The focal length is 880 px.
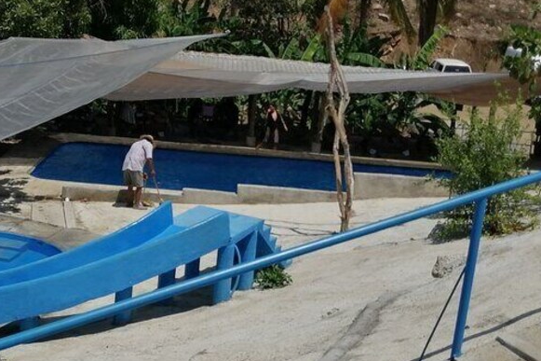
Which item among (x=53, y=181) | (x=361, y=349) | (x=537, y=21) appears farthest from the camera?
(x=537, y=21)

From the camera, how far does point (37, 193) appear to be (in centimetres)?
1564

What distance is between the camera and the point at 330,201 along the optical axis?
662 inches

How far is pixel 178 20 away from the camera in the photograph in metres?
21.5

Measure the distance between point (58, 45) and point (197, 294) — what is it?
15.5ft

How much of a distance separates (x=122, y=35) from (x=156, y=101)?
2.15 metres

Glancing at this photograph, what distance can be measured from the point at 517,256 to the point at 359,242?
223 inches

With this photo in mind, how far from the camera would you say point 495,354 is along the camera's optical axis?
4860mm

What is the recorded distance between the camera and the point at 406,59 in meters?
20.2

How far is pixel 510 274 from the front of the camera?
6.42 meters

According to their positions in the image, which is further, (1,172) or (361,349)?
(1,172)

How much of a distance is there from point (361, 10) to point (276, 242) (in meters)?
13.4

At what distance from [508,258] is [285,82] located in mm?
9763

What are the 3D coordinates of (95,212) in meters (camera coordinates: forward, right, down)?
(15.13, -3.04, 0.55)

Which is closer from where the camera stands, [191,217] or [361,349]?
[361,349]

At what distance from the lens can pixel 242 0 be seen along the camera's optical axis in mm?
26628

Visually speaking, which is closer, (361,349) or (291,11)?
(361,349)

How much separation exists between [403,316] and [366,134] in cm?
1435

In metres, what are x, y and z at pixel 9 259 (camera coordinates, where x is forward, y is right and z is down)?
(12.75, -3.83, 1.16)

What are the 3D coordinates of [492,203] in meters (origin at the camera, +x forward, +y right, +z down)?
(10.03, 2.49, 0.26)

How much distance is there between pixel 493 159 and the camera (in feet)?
35.0

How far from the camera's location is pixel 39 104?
10698 millimetres

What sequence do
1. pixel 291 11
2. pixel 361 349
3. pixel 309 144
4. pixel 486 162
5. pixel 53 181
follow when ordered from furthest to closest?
pixel 291 11 > pixel 309 144 > pixel 53 181 > pixel 486 162 > pixel 361 349
